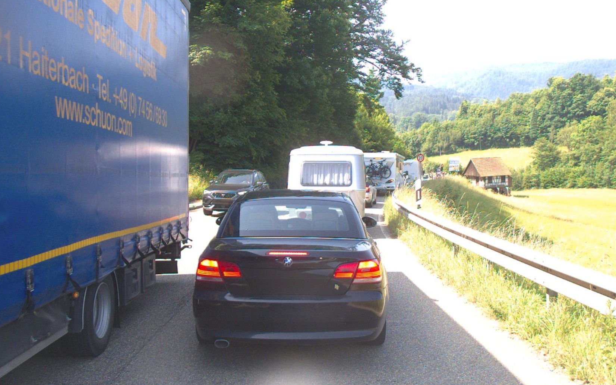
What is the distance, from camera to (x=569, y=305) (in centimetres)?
589

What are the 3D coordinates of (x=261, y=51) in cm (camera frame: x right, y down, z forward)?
(-283, -822, 3679)

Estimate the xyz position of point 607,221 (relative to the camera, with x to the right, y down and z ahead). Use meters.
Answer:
(35.11, 3.23, 70.54)

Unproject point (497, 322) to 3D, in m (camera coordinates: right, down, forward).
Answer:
(2.01, 1.32, 6.42)

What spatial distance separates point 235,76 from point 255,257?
99.0 ft

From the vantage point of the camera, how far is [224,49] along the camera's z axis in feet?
104

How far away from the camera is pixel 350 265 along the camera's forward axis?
4.78 meters

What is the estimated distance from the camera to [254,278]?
484 cm

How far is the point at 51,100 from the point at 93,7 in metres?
1.09

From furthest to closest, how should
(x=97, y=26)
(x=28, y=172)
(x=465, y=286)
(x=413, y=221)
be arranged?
(x=413, y=221), (x=465, y=286), (x=97, y=26), (x=28, y=172)

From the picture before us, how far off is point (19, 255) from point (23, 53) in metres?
1.14

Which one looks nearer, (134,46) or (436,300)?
(134,46)

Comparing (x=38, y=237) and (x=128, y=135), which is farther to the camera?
(x=128, y=135)

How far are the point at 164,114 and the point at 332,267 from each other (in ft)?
11.2

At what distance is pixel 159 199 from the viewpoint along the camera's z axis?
6.93 metres

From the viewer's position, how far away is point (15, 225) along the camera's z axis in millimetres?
3436

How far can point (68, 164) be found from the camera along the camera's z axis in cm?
426

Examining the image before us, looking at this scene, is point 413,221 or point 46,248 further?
point 413,221

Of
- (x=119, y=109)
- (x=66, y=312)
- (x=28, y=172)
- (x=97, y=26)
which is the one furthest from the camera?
(x=119, y=109)

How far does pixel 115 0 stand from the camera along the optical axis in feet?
17.4

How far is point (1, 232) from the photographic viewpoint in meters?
3.28

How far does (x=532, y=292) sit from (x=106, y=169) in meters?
4.57

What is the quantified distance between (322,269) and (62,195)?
199 cm
